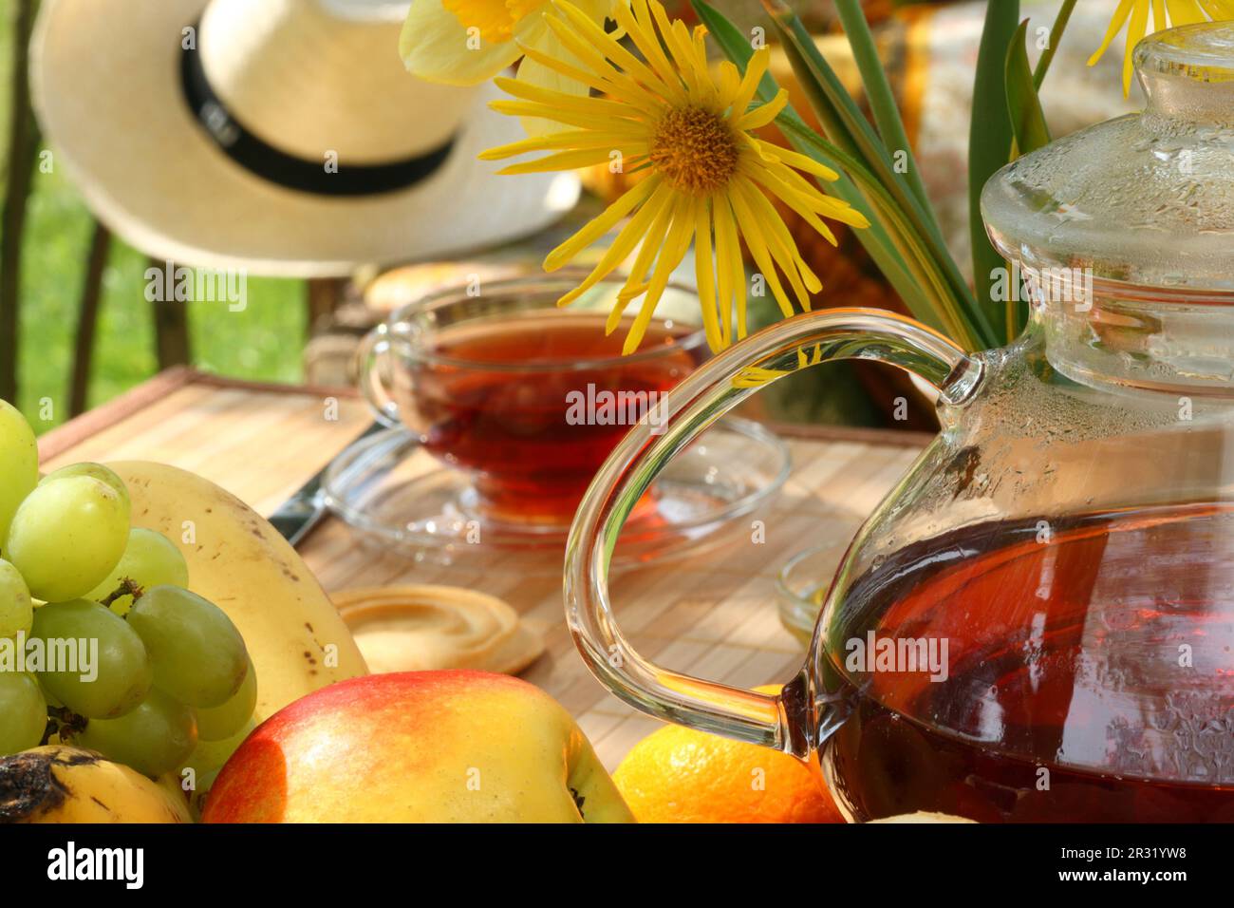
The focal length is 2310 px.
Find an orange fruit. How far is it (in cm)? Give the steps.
Location: (719, 781)
Endpoints: (613, 773), (831, 796)
Span in the image = √((831 - 613)² + (796 - 773)²) = 219 px
Physical span ≈ 4.7 cm
Depth = focal length · physical span / span in the image = 2310 · 4.7 / 219 = 49.6 cm
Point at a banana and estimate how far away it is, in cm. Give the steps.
Location: (248, 582)
Endpoints: (142, 461), (334, 681)
Span in the image = √((334 - 142)² + (681 - 461)²) = 292 px
Physical span ≈ 6.7 cm
Depth = focal length · physical span / span in the image = 2310 · 6.7 / 292 = 53.0 cm
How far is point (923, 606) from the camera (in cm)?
46.2
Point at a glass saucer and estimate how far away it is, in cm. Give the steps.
Location: (459, 529)
Endpoints: (329, 506), (781, 484)
Span in the image = √((781 - 329)² + (506 - 484)²) = 453 px
Physical span ≈ 14.5 cm
Depth = focal length · physical span / span in the image = 2310 · 14.5 / 453 = 73.9 cm
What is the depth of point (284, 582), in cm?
53.2
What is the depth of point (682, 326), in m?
0.741
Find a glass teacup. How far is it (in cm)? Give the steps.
Location: (526, 386)
Endpoints: (370, 401), (694, 368)
Span in the image = √((694 - 370)² + (401 - 368)²) = 326 px
Physical span ≈ 10.1 cm
Depth = focal length · physical span / span in the image = 2310 · 10.1 / 326 = 71.6 cm
